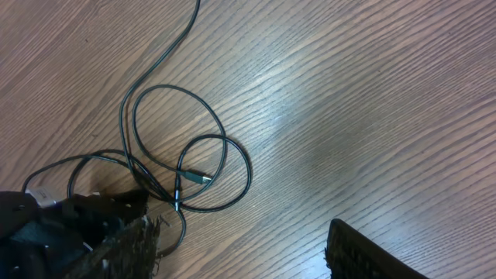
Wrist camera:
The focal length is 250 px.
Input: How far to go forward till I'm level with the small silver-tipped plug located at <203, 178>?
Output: 21.3 centimeters
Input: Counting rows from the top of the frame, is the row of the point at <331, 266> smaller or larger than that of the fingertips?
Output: larger
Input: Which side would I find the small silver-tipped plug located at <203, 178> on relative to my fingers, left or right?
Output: left
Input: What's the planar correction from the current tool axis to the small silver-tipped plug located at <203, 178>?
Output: left: 5.8 centimeters, then down: 11.8 centimeters
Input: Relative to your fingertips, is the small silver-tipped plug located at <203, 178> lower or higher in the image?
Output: higher
